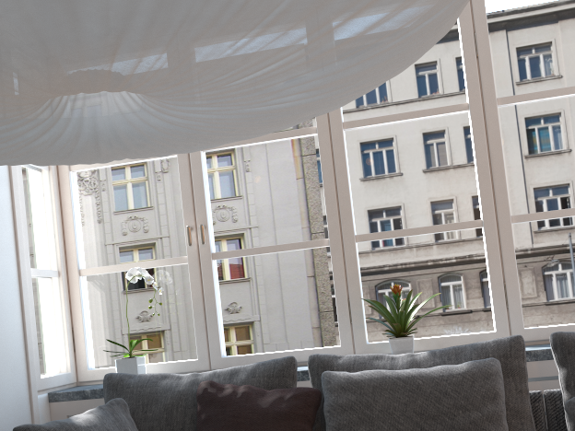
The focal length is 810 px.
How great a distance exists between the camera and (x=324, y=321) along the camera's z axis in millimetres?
59214

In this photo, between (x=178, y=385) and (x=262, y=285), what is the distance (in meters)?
57.9

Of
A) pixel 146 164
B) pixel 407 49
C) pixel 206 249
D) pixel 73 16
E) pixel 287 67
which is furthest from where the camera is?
pixel 146 164

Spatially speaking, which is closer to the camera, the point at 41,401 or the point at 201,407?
the point at 201,407

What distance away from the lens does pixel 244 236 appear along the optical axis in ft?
202

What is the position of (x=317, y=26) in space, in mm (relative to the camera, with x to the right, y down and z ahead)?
(44, -286, 1272)

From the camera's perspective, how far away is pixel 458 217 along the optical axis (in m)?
57.6

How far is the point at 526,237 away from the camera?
5553 cm

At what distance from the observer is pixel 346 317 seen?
3.75m

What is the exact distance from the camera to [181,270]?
62662 millimetres

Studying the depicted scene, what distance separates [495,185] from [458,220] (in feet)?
180

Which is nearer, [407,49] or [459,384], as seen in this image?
[407,49]

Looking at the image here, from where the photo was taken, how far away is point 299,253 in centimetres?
6043

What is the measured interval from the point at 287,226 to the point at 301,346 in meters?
9.01

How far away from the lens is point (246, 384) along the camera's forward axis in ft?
10.4

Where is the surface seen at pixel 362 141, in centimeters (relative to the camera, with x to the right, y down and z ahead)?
(542, -534, 6046)

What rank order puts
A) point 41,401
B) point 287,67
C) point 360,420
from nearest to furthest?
point 287,67, point 360,420, point 41,401

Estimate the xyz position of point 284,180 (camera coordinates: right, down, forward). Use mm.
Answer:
(-267, -2538, 61135)

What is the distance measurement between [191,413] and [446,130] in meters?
56.7

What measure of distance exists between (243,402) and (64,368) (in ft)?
61.7

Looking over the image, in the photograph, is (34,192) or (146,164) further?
(146,164)

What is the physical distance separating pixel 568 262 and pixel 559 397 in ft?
177

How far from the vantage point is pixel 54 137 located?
65.5 inches
